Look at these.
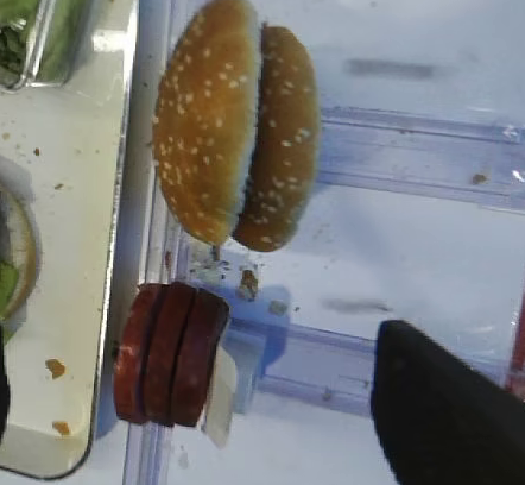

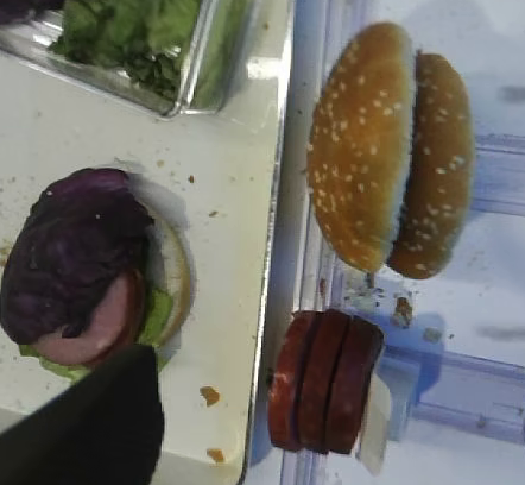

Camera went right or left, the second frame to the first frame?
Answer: Right.
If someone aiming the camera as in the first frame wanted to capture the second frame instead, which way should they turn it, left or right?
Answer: Left.
